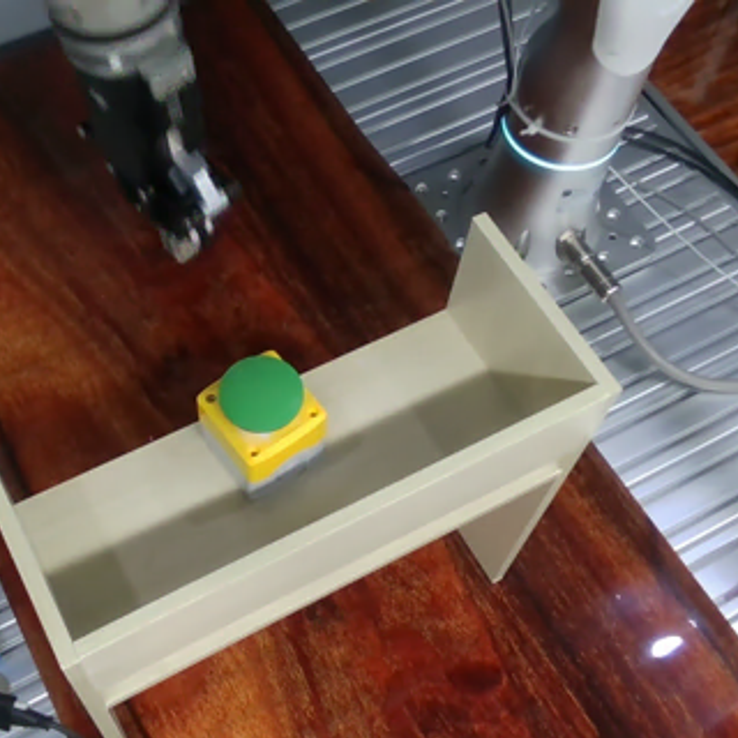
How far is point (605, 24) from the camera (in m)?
0.90
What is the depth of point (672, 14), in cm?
92.4
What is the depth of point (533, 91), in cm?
102.0
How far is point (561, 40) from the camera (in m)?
0.96
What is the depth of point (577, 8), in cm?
91.7
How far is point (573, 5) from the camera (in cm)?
92.1
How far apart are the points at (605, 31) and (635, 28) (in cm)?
2.5
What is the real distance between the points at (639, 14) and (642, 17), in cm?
0.6
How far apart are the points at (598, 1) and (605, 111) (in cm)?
14.0
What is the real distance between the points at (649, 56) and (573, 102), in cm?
7.6
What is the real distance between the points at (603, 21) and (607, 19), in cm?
0.6
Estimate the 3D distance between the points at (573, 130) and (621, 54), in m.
0.10
